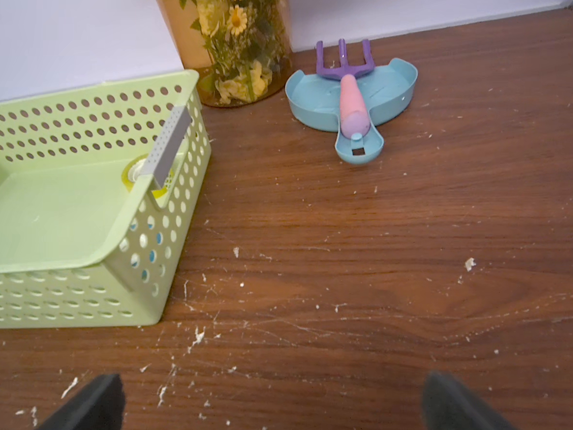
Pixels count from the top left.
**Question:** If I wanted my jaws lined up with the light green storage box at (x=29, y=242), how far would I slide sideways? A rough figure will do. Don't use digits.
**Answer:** Two hundred forty-one millimetres to the left.

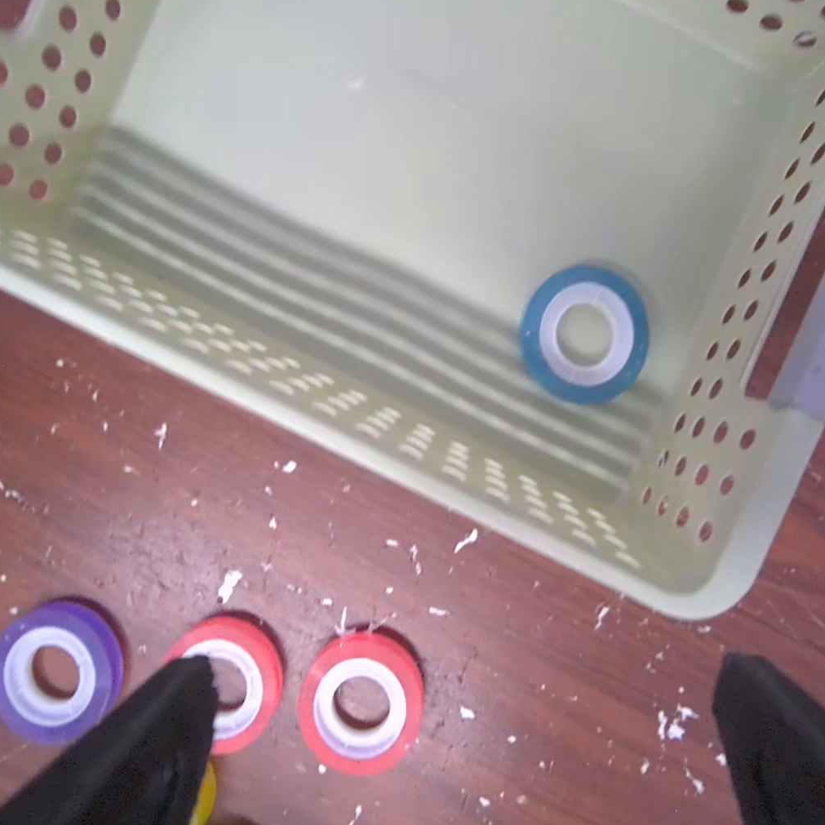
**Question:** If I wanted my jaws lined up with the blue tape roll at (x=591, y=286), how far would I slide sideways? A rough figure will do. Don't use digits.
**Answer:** Fifty-eight millimetres to the right.

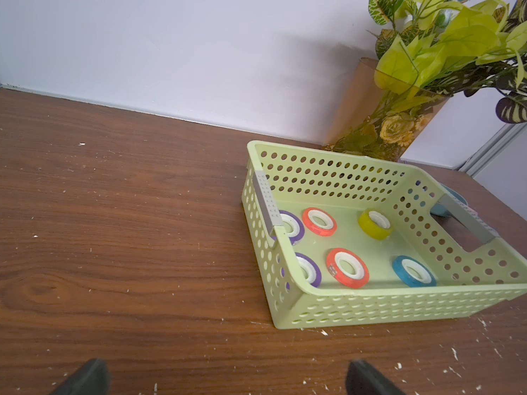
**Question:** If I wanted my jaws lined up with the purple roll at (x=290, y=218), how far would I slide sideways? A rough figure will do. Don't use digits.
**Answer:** Ninety millimetres to the right.

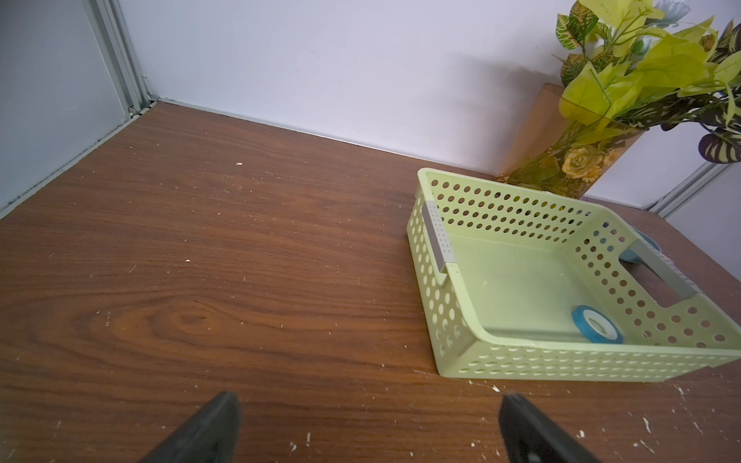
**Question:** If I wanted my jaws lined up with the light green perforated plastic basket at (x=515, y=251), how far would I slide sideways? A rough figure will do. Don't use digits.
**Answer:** Two hundred sixteen millimetres to the right.

